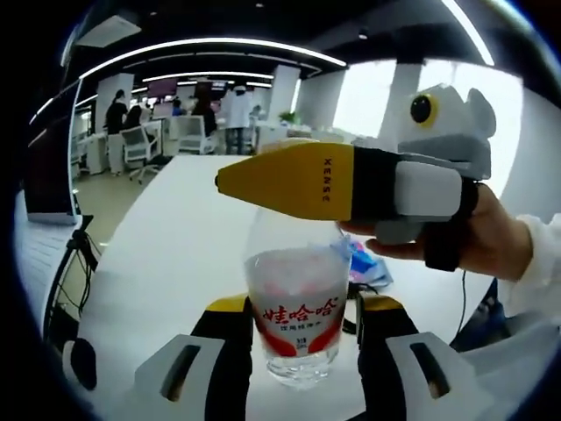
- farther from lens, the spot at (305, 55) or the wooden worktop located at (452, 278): not in the image
